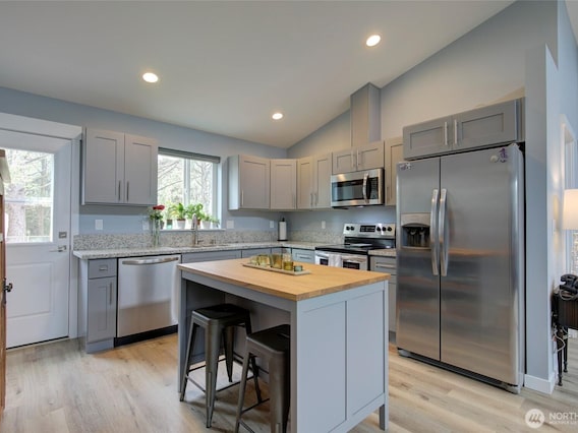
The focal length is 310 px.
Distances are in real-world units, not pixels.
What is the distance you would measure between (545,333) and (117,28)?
13.2ft

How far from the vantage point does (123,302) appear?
307 centimetres

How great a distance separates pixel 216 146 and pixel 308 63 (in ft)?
6.12

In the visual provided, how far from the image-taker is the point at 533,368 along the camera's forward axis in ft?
7.35

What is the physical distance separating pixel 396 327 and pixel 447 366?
51 cm

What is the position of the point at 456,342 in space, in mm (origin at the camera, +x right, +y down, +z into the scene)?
(1362, 1021, 2472)

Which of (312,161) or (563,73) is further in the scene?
(312,161)

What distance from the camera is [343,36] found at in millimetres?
3010

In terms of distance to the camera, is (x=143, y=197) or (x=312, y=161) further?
(x=312, y=161)

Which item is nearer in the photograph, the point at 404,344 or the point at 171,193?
the point at 404,344

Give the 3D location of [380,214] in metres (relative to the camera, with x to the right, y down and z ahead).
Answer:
(1.20, -0.02, 4.02)

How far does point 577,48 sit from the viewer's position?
11.9 ft

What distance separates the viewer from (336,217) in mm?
4616

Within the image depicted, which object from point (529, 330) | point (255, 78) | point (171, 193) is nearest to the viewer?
point (529, 330)

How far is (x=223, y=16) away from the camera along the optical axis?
2552 mm

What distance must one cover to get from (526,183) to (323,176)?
8.13 feet

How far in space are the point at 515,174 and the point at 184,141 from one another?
3.71 metres

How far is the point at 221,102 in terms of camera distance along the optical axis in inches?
147

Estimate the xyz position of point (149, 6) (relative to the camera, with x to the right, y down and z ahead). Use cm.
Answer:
(-106, -160, 234)

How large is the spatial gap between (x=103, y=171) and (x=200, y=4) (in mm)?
1938

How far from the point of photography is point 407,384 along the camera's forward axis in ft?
7.66

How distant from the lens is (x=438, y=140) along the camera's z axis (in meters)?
2.68

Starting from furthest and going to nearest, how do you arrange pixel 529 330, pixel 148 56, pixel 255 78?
pixel 255 78 > pixel 148 56 > pixel 529 330
